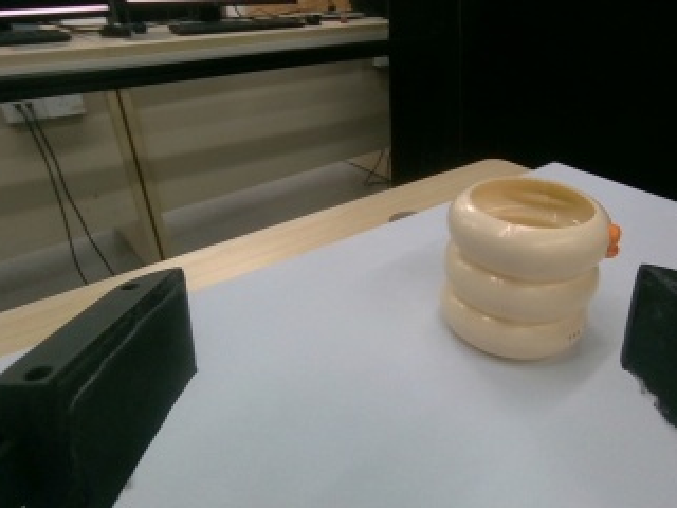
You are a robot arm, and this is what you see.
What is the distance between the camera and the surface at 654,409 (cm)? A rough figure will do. 27
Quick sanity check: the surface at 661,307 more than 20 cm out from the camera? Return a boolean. false
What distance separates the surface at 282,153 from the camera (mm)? 1706
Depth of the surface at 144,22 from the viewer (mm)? 1614
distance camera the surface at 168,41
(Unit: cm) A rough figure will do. 131
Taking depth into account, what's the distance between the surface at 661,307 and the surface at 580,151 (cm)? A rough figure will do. 120
